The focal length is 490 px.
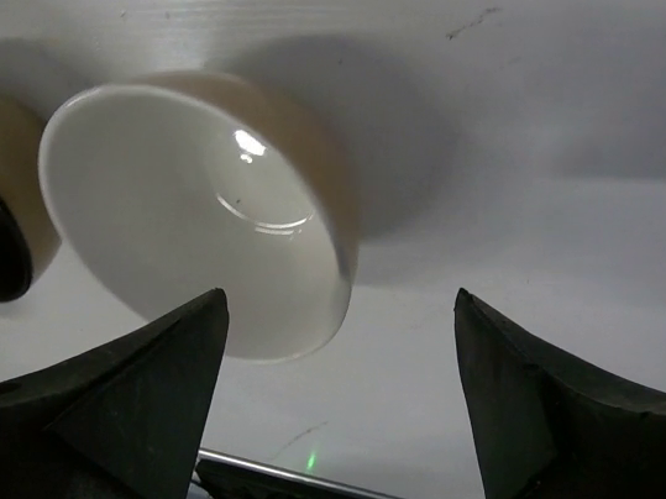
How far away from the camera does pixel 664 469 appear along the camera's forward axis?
49 millimetres

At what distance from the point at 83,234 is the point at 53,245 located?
0.165 ft

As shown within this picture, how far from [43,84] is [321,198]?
0.541 ft

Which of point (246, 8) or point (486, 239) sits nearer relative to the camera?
point (246, 8)

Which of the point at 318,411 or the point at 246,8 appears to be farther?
the point at 318,411

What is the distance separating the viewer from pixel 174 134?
0.191 metres

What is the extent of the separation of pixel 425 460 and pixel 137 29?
293 millimetres

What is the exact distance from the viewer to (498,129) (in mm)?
167

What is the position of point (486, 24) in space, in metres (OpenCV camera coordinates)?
(0.048, -0.070, 0.148)

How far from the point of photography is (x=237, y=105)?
135mm

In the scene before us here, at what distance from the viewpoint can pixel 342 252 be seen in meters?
0.148

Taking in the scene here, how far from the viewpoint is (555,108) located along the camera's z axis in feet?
0.512

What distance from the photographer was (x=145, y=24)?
0.617 ft

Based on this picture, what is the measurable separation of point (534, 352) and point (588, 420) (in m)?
0.034

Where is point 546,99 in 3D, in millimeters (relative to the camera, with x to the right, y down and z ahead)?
(70, -49, 155)

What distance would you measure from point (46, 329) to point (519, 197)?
36.0 cm

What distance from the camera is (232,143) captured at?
7.93 inches

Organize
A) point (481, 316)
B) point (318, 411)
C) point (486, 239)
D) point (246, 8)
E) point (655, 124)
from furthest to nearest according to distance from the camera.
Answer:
point (318, 411) → point (486, 239) → point (246, 8) → point (655, 124) → point (481, 316)

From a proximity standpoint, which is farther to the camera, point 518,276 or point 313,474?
point 313,474

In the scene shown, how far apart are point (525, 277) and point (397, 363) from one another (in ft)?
0.307

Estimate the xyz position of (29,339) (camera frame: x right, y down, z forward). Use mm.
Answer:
(-244, 72, 401)

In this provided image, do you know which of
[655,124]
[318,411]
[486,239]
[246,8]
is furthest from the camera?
[318,411]

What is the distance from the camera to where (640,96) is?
0.145 m
